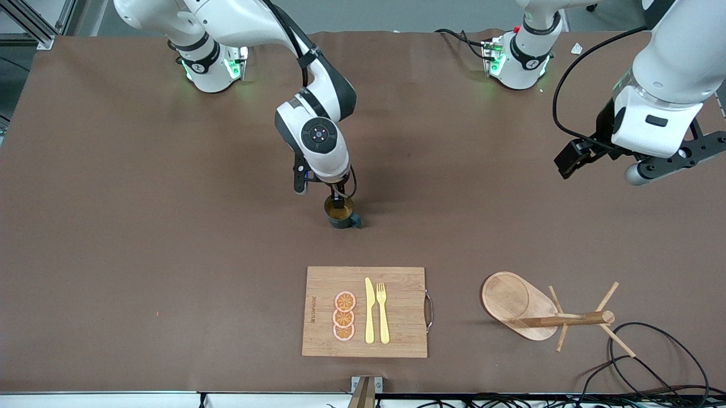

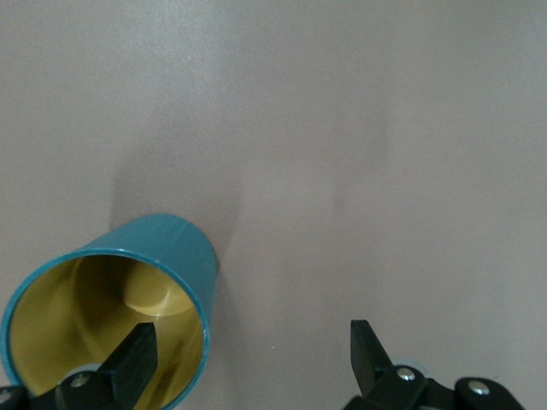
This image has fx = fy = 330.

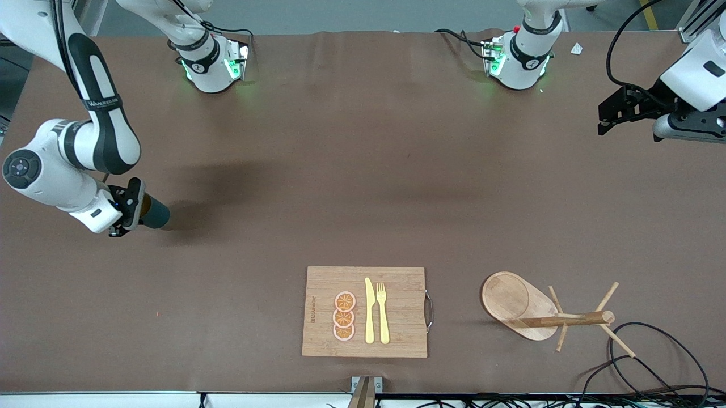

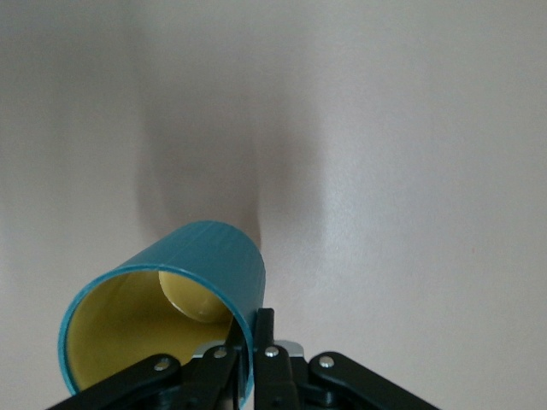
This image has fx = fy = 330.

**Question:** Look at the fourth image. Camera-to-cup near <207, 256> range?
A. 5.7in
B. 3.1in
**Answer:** A.

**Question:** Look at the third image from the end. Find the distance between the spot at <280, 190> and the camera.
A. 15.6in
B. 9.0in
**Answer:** B.

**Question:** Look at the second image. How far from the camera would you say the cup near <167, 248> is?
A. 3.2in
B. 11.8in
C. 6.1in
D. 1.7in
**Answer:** C.

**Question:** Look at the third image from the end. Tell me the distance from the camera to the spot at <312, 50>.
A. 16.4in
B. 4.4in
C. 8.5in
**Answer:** C.

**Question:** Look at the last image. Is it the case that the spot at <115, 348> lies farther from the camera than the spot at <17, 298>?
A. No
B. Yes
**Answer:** A.

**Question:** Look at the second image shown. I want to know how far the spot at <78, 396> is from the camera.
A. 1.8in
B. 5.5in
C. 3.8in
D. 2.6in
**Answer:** C.

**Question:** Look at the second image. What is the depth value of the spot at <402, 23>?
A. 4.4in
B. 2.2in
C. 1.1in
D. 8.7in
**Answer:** D.

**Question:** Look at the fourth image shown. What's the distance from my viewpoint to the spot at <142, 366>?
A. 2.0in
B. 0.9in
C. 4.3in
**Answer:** C.

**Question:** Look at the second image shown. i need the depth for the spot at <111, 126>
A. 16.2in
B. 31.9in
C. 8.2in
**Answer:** C.

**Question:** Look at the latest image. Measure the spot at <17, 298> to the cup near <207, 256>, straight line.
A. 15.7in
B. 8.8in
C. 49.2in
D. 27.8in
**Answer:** B.

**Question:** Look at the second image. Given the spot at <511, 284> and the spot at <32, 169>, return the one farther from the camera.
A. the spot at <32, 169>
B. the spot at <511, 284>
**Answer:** B.

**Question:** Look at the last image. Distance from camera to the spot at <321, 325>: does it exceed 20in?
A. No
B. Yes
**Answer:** A.

